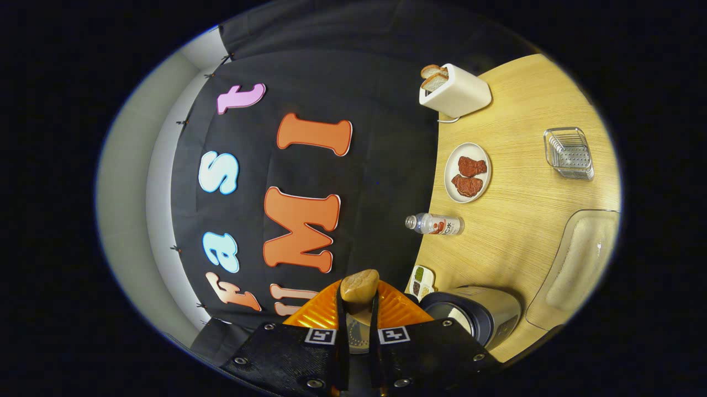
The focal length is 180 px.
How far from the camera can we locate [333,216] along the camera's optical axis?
68.1cm

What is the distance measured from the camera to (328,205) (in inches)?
26.55

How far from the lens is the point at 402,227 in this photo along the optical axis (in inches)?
28.68

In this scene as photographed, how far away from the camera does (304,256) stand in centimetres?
67.6

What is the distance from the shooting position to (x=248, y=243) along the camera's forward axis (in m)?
0.639

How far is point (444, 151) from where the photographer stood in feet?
2.108

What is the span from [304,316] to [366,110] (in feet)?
2.555

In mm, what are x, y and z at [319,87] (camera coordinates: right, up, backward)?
(-163, 572, -610)

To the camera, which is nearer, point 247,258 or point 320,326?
point 320,326

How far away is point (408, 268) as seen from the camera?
2.480 feet

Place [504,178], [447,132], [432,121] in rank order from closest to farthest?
[504,178] → [447,132] → [432,121]

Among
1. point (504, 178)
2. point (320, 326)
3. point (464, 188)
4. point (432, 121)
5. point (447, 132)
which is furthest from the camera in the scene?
point (432, 121)

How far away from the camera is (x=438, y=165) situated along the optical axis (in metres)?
0.688

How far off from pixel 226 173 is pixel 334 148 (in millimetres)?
490

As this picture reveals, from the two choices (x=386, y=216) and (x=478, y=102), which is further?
(x=386, y=216)

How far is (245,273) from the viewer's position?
641 millimetres

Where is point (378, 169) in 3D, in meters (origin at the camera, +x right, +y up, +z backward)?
(0.087, 0.149, -0.689)

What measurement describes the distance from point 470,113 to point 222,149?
101.7cm

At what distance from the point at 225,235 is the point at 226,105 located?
72.1 cm

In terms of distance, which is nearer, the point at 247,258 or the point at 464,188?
the point at 464,188

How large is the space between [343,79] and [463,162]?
65.0 centimetres

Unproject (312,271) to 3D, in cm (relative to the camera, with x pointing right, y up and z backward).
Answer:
(-19.1, -34.3, -68.9)

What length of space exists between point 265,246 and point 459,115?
3.130ft
